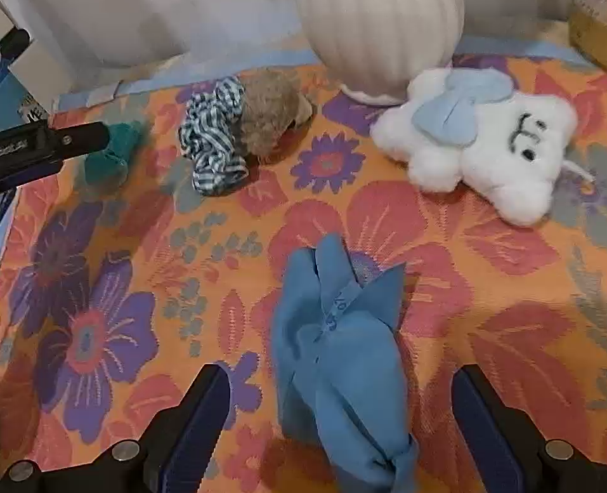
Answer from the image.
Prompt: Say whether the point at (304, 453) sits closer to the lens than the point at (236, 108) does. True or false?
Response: True

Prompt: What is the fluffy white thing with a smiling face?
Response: It is a stuffed toy with a light blue bow.

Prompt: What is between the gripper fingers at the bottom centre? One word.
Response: Cloth

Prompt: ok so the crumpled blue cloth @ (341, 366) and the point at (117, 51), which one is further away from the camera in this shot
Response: point at (117, 51)

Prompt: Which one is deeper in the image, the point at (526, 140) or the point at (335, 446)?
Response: point at (526, 140)

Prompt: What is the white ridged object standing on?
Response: An orange floral tablecloth

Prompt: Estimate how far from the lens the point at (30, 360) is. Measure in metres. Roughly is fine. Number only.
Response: 0.22

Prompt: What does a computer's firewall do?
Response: Filters network traffic

